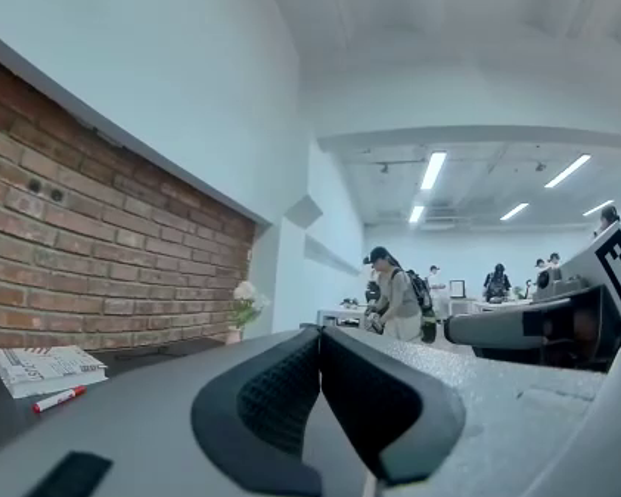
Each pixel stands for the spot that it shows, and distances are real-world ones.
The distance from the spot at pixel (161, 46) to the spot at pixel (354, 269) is four hundred twenty-six centimetres.
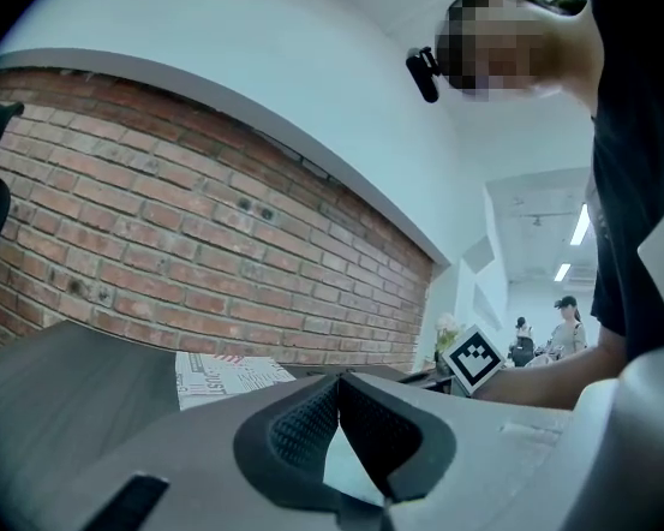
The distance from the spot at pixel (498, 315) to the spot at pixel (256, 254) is three hundred ninety-two centimetres.
